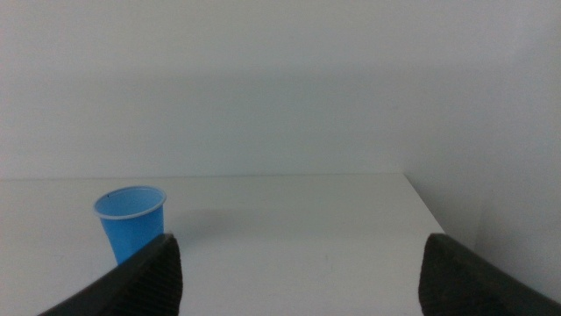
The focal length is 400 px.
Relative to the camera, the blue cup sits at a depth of 39.0 centimetres.
